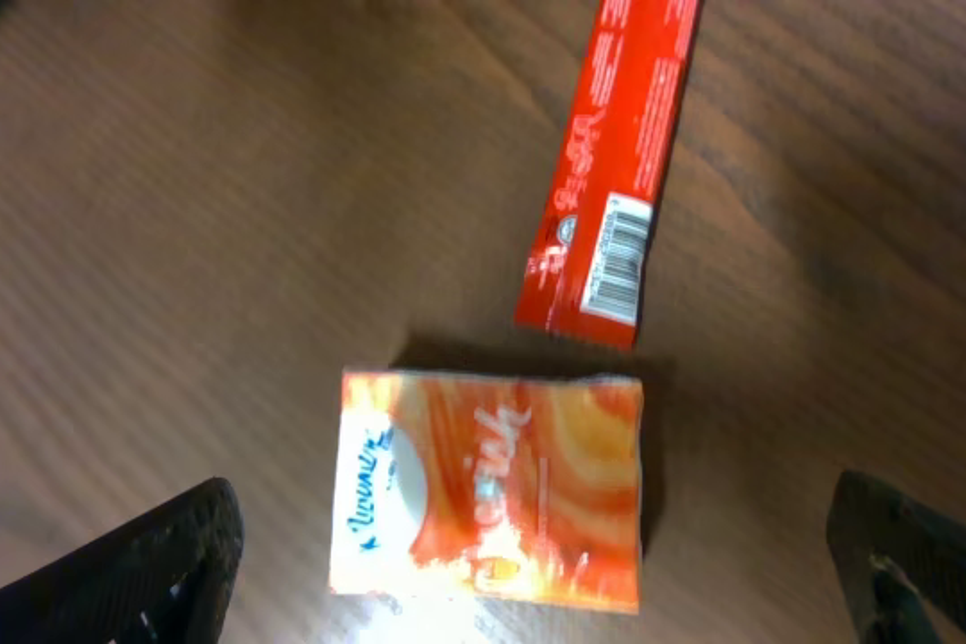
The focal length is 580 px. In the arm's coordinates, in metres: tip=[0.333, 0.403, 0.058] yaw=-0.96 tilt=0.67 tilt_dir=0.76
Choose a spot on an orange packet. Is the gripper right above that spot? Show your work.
Orange packet: pixel (489, 480)
Where the gripper would land: (544, 512)
Error right in the image ≈ -0.013 m
Error up in the image ≈ 0.006 m
Image right, in the arm's axes = (cos(yaw), sin(yaw)) = (cos(-0.96), sin(-0.96)) = (0.574, -0.819)
Image up, in the arm's axes = (-sin(yaw), cos(yaw)) = (0.819, 0.574)
Move = error right · image right + error up · image up = -0.013 · (0.574, -0.819) + 0.006 · (0.819, 0.574) = (-0.003, 0.014) m
Target = tip + move = (0.333, 0.403) + (-0.003, 0.014) = (0.330, 0.417) m
Length of the move = √((-0.003)² + 0.014²) = 0.014 m
Lined up (within 0.02 m)? 0.014 < 0.02, so yes
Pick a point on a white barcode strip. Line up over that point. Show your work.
White barcode strip: pixel (621, 251)
Where the gripper would land: (544, 512)
Error right in the image ≈ 0.019 m
Error up in the image ≈ 0.066 m
Image right, in the arm's axes = (cos(yaw), sin(yaw)) = (cos(-0.96), sin(-0.96)) = (0.574, -0.819)
Image up, in the arm's axes = (-sin(yaw), cos(yaw)) = (0.819, 0.574)
Move = error right · image right + error up · image up = 0.019 · (0.574, -0.819) + 0.066 · (0.819, 0.574) = (0.065, 0.022) m
Target = tip + move = (0.333, 0.403) + (0.065, 0.022) = (0.398, 0.425) m
Length of the move = √(0.065² + 0.022²) = 0.069 m
Lined up already (within 0.02 m)? 0.069 ≥ 0.02, so no
